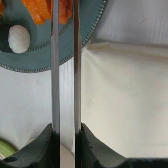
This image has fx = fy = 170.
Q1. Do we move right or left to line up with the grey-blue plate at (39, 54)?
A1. Left, judging by the image.

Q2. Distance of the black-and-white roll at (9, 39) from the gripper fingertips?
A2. 12.1 cm in a straight line.

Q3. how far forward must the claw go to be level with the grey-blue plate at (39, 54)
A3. 10.6 cm more.

